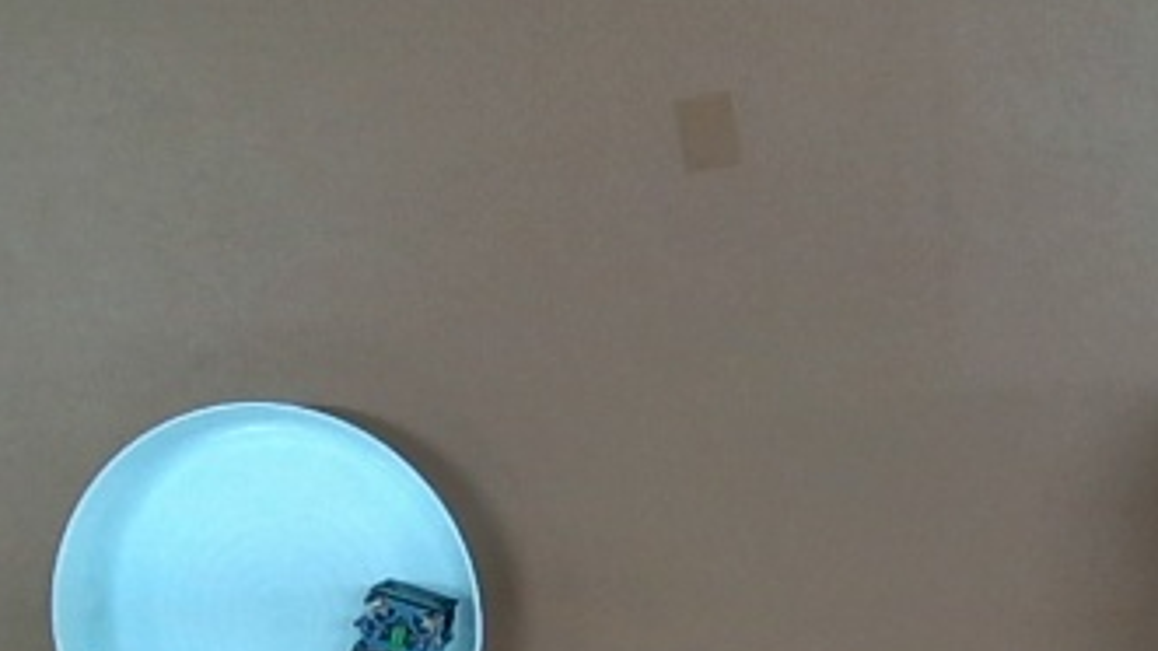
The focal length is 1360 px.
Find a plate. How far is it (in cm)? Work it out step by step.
Pixel: (222, 551)
Endpoints: (54, 617), (481, 617)
Span in pixels = 481 - 54 = 427 px
Actual span: about 18.4 cm
Distance from the camera = focal length * actual span / span in pixels = 1360 * 18.4 / 427 = 58.6 cm
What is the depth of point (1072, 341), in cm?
56.1
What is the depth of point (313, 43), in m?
0.563
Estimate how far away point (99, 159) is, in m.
0.573
